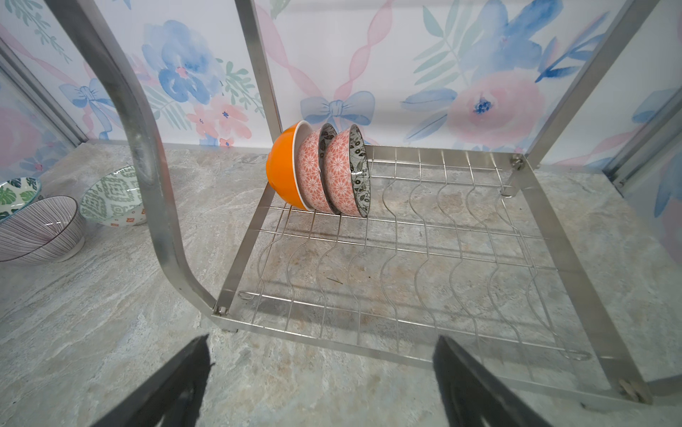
Range to the point at (112, 391)? Measure in centimeters. Reply in plain English.
Answer:
Approximately 26.5 centimeters.
What's the distance from my viewpoint to the point at (323, 32)? Measure in centimeters. Reply in plain English.
Answer:
The point at (323, 32) sits about 38.0 centimeters away.
Next, the distance between the point at (300, 319) and the point at (267, 95). Measure in centimeters. Reply in plain English.
Answer:
Estimated: 29.0 centimeters.
From this vantage point, how far off is the point at (599, 174)? Measure in centimeters. Reply in plain English.
Answer:
It's roughly 40.6 centimeters from the lens.
Now find how far the point at (323, 32) is from the point at (599, 174). Measure in centimeters. Reply in plain English.
Answer:
Somewhere around 51.4 centimeters.
which is deeper the point at (300, 319) or the point at (138, 167)
Reply in plain English.
Answer:
Looks like the point at (300, 319).
distance the point at (112, 391) and the point at (138, 167)
Measure in centimeters. Reply in plain English.
Answer:
They're about 25.9 centimeters apart.
The point at (413, 177) closer than the point at (267, 95)?
Answer:
No.
